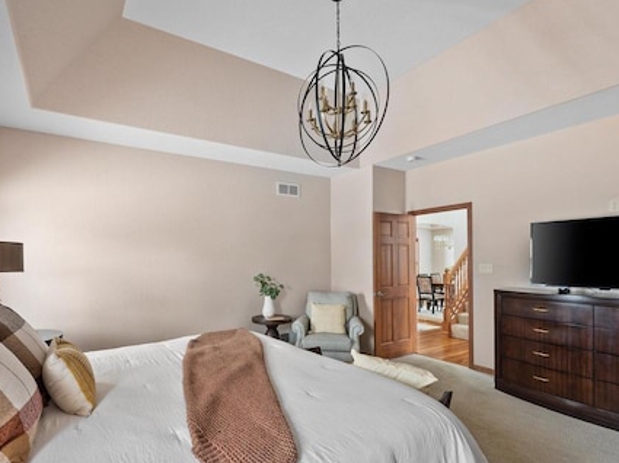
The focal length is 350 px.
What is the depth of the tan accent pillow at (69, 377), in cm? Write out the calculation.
Endpoints: (54, 339), (83, 417)
True size ≈ 34.4 cm
Apparent size = √((83 - 54)² + (417 - 339)²) = 83 px
Depth = focal length · true size / apparent size = 350 · 34.4 / 83 = 145.1 cm
